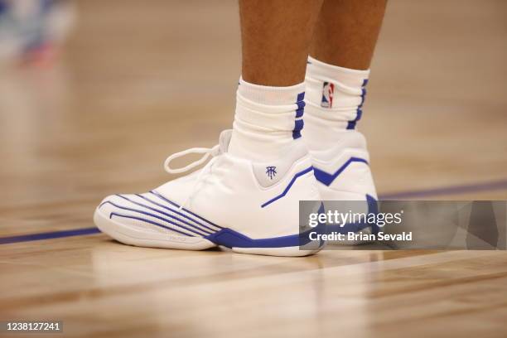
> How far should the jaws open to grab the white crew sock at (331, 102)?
Approx. 8 centimetres
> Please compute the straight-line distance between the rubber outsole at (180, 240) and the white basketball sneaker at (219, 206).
Approx. 8 centimetres
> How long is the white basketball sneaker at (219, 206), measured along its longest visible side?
Approx. 31 centimetres
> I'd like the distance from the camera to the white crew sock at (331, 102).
Approx. 239 centimetres
